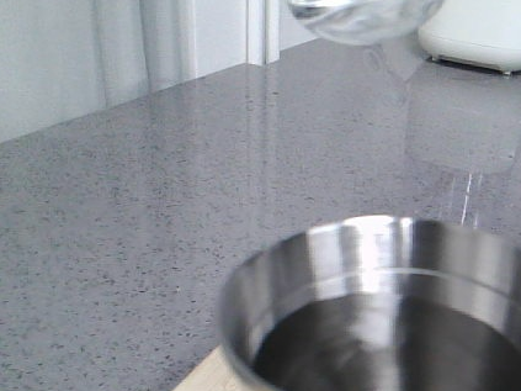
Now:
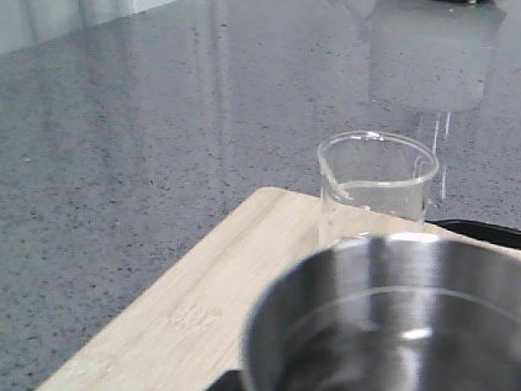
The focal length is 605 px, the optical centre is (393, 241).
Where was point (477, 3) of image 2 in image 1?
[512, 74]
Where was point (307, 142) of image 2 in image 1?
[346, 214]
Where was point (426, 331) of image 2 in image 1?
moved
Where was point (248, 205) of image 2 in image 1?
hidden
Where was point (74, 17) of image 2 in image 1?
[142, 84]
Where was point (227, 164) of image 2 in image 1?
[275, 234]
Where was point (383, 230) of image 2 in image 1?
hidden
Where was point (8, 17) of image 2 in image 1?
[85, 85]
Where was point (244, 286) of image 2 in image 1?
hidden
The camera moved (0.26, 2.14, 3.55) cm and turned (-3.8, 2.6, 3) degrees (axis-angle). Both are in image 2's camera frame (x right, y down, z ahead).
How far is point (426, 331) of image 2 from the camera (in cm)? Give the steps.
Match in image 1: it moved, so can't triangulate
Estimated depth ≈ 11.3 cm
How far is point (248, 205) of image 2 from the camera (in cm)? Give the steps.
Match in image 1: hidden, so can't triangulate
Estimated depth ≈ 32.5 cm
